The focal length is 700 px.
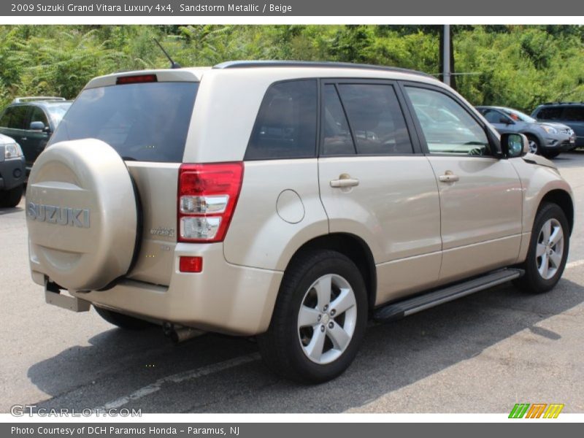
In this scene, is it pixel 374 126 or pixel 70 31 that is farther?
pixel 70 31

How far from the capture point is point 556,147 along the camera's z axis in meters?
20.6

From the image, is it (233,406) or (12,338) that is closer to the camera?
(233,406)

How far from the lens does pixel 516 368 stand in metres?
4.40

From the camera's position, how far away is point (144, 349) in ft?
15.9

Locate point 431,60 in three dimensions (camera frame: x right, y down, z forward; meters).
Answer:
(5.90, -6.70, 29.67)

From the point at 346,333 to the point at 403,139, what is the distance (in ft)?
4.51

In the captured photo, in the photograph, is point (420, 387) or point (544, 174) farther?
point (544, 174)

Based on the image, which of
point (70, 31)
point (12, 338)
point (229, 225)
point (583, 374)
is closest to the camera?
point (229, 225)

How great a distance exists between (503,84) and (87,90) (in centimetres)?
2805

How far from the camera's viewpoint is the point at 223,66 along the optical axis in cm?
391

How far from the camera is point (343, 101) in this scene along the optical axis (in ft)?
14.5

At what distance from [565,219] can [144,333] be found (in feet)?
12.4

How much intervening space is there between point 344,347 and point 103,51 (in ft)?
75.3

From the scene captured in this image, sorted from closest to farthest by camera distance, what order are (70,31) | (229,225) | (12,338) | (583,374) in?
(229,225), (583,374), (12,338), (70,31)

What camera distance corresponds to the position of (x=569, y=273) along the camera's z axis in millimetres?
6820

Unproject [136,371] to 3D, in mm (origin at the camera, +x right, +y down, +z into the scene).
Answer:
(-986, 968, 4449)

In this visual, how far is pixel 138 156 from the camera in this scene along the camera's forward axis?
3881 mm

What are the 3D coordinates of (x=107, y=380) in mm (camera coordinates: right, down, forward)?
(-1131, 992, 4293)

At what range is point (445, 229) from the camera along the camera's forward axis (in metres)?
4.82

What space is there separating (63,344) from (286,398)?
6.17 ft

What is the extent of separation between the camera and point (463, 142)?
207 inches

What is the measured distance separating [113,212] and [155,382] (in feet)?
3.95
